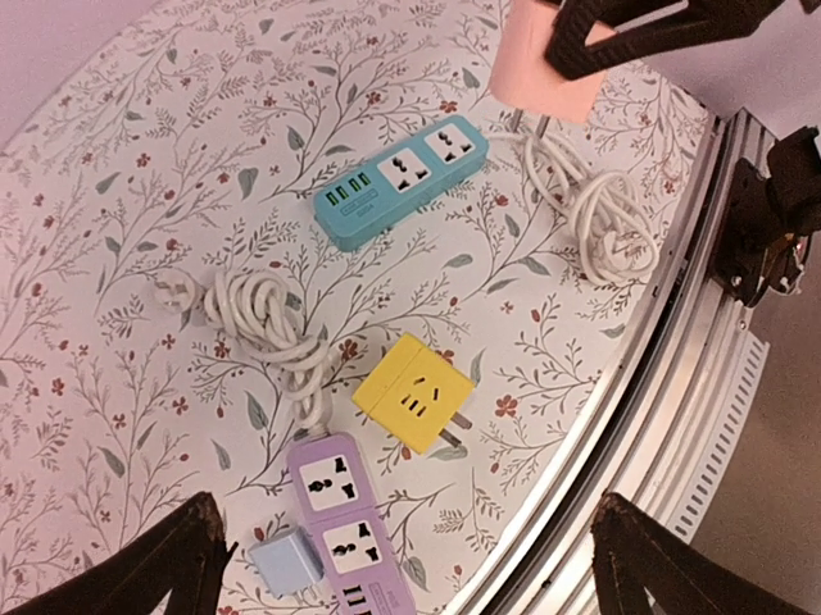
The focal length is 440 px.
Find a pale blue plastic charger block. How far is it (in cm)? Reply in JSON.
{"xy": [363, 201], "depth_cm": 33.9}
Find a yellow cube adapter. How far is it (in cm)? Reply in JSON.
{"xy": [414, 391], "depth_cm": 27.4}
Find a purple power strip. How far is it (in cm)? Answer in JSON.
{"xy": [335, 493], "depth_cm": 27.9}
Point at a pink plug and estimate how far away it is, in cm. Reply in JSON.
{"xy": [526, 82], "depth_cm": 14.4}
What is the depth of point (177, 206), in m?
0.36
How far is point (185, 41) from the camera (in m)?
0.42
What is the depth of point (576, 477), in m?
0.32
